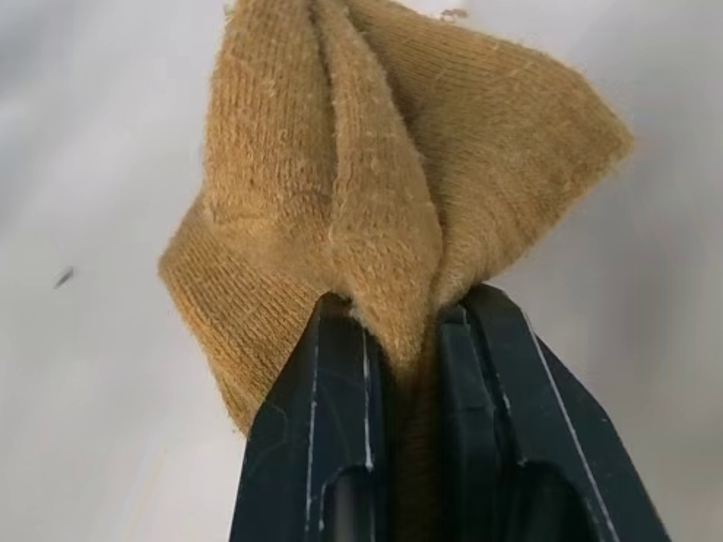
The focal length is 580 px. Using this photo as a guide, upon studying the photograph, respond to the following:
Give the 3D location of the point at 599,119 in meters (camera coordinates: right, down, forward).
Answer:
(0.037, -0.024, 0.090)

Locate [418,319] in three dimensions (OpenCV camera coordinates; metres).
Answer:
(0.007, 0.006, 0.073)

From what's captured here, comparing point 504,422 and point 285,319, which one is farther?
point 285,319

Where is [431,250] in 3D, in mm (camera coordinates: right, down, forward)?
(9, -3, 77)

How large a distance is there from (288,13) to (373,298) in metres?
0.047

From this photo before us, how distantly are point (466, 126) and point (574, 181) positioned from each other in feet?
0.061

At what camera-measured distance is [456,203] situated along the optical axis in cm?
8.4

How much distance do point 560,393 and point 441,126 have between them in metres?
0.045

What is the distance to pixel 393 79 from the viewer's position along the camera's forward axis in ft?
0.311

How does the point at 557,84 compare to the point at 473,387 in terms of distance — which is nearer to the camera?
the point at 473,387

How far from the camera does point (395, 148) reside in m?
0.080

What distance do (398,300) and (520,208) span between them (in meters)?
0.026

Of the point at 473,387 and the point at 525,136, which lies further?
the point at 525,136

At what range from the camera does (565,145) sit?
8.8 centimetres

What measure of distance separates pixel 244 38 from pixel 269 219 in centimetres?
2.7

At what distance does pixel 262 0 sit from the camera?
0.086 meters

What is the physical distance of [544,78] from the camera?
91 mm

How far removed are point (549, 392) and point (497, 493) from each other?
13mm

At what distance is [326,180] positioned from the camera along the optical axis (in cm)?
8.0

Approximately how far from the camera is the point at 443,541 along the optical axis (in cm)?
7.2

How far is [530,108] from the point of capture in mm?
90
